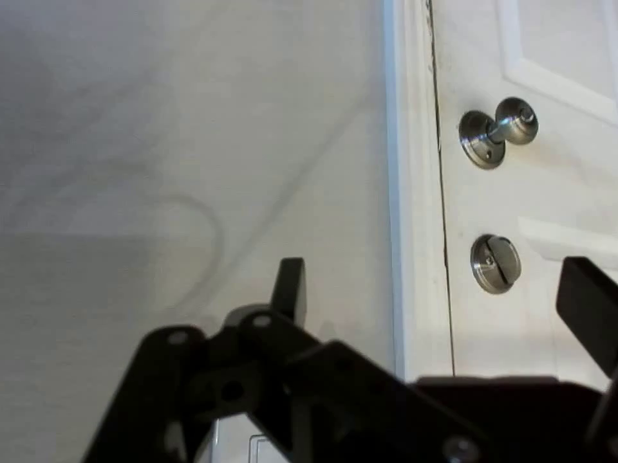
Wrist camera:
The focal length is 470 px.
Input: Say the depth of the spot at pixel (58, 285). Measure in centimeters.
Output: 29 cm
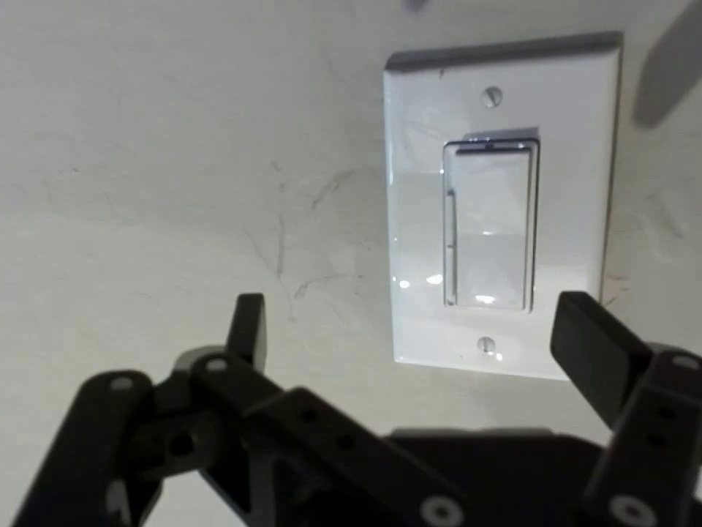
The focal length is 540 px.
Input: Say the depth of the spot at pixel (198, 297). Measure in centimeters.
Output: 26 cm
